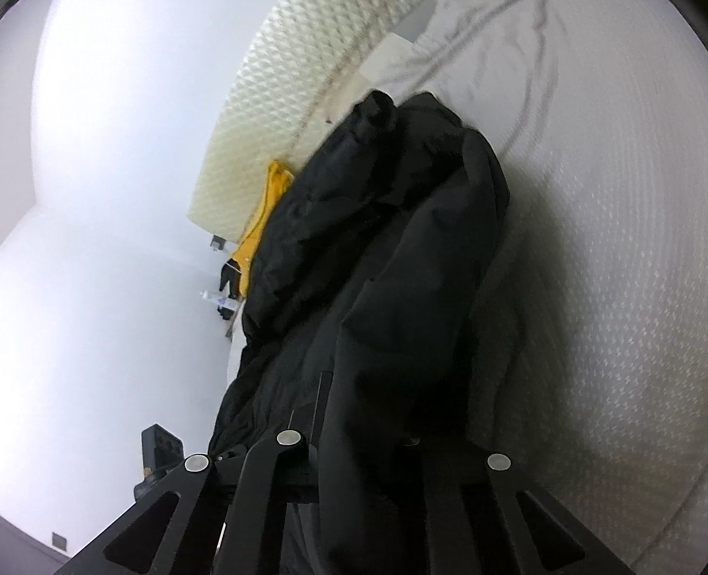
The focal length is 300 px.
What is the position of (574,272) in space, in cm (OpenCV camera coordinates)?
(14.2, -1.2, 15.4)

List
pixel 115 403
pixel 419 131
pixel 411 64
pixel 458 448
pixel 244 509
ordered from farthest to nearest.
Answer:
pixel 115 403 > pixel 411 64 > pixel 419 131 > pixel 458 448 > pixel 244 509

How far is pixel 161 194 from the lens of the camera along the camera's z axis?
1268 millimetres

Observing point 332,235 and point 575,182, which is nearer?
point 575,182

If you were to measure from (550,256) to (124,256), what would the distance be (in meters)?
1.968

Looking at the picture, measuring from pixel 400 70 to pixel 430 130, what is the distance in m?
0.369

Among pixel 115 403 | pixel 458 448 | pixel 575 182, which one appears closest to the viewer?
pixel 458 448

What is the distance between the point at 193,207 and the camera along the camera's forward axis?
127.7 cm

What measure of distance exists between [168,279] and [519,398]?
1.844 meters

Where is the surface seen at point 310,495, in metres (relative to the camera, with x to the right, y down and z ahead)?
(-0.012, 0.057, 0.066)

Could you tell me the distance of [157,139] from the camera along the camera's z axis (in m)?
1.032

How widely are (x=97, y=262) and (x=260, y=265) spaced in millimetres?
1610

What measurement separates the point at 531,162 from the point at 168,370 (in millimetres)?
1624

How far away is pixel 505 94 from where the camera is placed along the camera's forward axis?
262mm

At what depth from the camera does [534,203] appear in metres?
0.200

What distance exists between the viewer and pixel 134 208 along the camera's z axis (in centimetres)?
130.5

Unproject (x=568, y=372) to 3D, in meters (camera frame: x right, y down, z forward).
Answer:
(0.126, 0.047, 0.135)

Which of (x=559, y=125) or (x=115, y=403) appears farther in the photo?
(x=115, y=403)

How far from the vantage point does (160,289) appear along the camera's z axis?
147.5cm

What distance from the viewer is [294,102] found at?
93.5cm

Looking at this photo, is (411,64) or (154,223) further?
(154,223)

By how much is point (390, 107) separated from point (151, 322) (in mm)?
1599

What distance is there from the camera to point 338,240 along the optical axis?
0.332 meters
